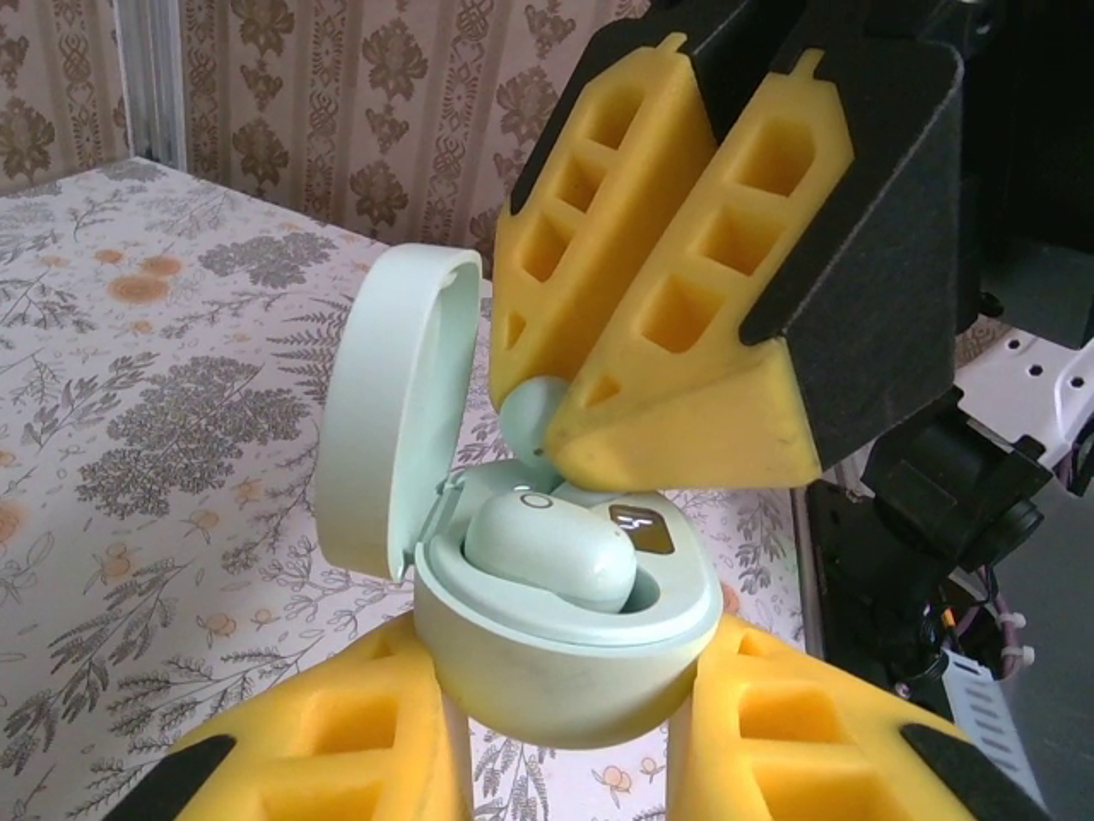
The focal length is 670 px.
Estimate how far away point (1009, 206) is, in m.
0.104
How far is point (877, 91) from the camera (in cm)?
7.8
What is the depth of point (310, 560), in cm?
36.1
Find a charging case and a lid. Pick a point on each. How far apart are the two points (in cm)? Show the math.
Charging case: pixel (556, 674), depth ≈ 6.9 cm
Lid: pixel (397, 394), depth ≈ 6.3 cm
Offset in the image plane ≈ 3.2 cm
Depth offset = 6.9 − 6.3 = 0.6 cm
Total distance = √(offset in the image plane² + depth offset²) = √(3.2² + 0.6²) = 3.3 cm
